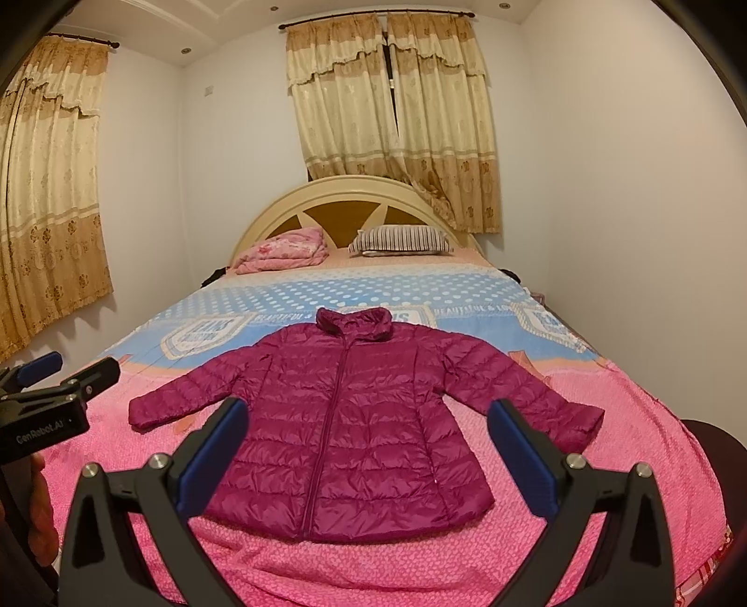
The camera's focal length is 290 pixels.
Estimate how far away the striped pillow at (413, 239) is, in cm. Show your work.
Physical size ≈ 56.2 cm
Edges: (352, 241), (447, 238)
Size in pixels = sqrt((447 - 352)^2 + (241 - 238)^2) = 95 px
Depth = focal length * physical size / size in pixels = 290 * 56.2 / 95 = 171.6 cm
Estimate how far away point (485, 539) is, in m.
0.233
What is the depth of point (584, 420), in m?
0.315
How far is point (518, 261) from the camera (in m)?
1.915
